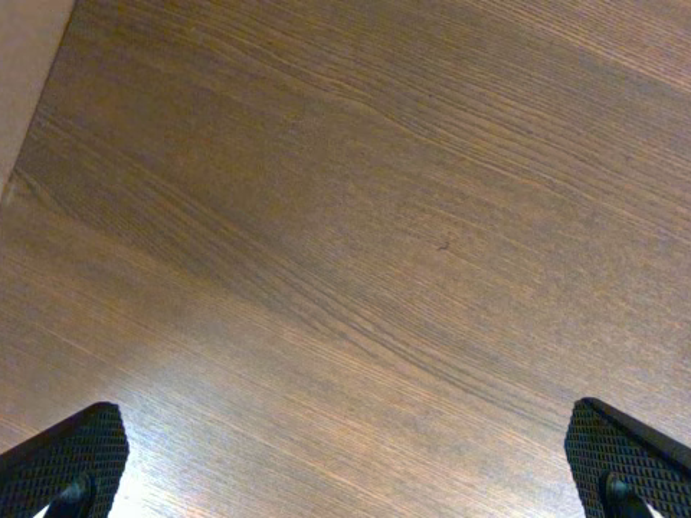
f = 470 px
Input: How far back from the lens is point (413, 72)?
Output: 35.9 cm
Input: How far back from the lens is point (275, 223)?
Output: 37.3 cm
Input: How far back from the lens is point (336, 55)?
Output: 36.6 cm
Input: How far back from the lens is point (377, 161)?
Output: 36.3 cm
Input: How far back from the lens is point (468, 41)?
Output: 35.3 cm
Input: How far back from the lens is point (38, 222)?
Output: 39.7 cm
